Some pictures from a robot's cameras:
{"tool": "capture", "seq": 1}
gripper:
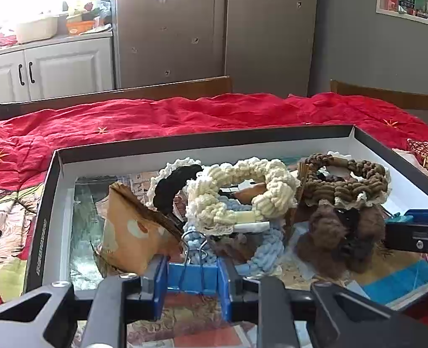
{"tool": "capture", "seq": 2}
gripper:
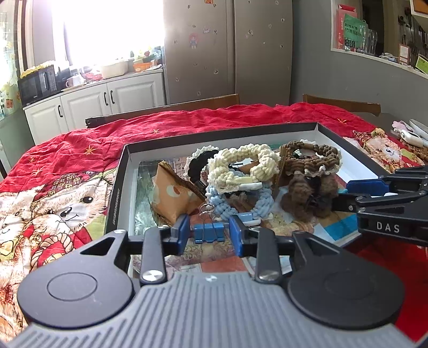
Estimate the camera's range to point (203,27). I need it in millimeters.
988 mm
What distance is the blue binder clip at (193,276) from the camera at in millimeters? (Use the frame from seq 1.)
129 mm
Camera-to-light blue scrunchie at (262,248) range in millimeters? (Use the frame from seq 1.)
179 mm
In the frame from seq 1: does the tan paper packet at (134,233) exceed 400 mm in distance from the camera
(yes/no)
no
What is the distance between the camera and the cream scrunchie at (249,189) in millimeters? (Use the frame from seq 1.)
196 mm
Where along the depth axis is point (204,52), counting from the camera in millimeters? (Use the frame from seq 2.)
1085 mm
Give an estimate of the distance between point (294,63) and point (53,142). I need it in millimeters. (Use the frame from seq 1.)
1314 mm
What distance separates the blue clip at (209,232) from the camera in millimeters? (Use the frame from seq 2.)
165 mm
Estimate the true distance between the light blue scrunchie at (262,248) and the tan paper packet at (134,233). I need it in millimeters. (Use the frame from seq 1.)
74 mm
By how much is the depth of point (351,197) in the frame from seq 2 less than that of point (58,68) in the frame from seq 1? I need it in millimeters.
1223 mm
